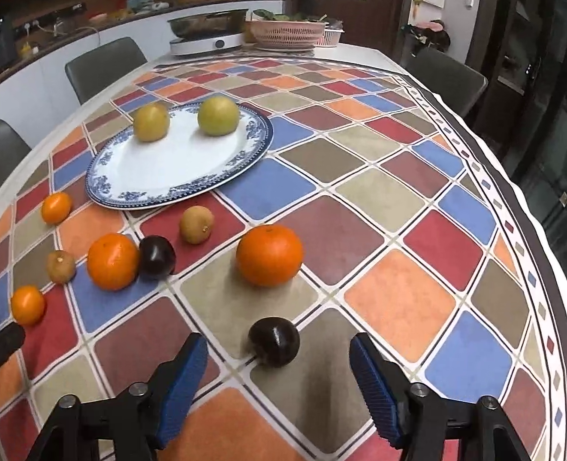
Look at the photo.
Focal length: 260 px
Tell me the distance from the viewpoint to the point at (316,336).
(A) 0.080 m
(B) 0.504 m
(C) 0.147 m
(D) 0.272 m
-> (C)
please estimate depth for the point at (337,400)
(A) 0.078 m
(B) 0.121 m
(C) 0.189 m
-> (B)
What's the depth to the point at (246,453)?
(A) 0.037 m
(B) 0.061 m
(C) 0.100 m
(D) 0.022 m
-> (C)
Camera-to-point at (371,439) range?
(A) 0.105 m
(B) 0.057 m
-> (A)
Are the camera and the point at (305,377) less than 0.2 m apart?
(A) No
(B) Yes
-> (B)
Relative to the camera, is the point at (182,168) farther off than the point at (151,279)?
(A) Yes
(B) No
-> (A)
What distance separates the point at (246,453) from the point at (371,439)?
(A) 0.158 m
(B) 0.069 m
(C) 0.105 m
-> (B)
